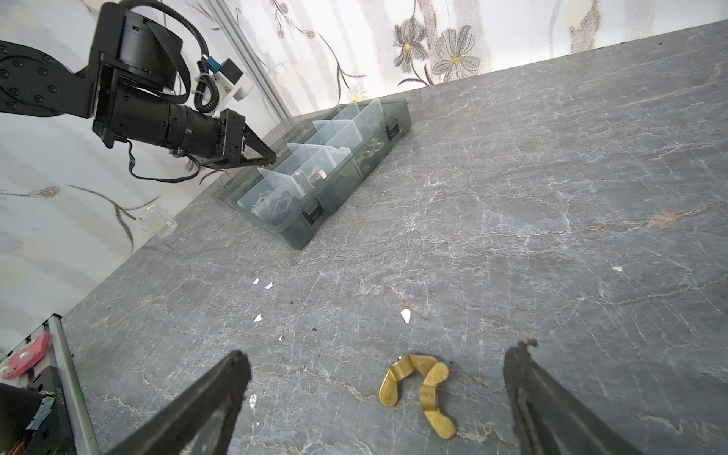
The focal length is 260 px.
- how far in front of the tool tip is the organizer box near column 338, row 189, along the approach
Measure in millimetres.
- Approximately 298 millimetres
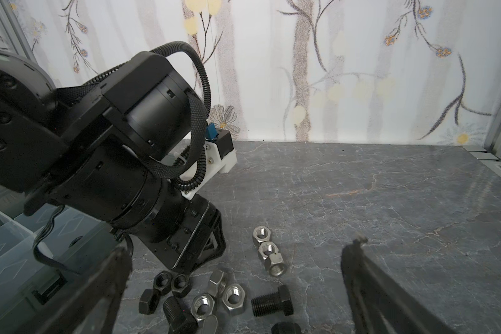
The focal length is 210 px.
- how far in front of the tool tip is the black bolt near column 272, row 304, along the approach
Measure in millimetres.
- Approximately 61 millimetres
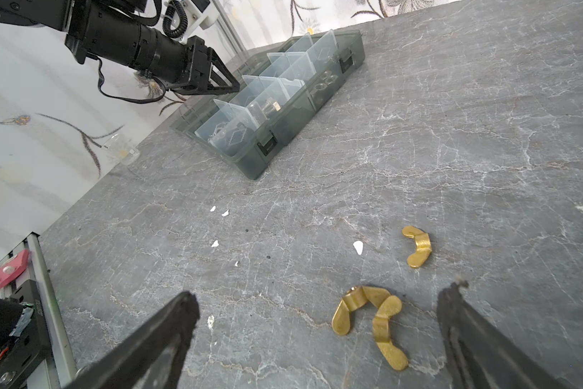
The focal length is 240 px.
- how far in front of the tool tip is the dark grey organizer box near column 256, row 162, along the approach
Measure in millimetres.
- Approximately 242 millimetres
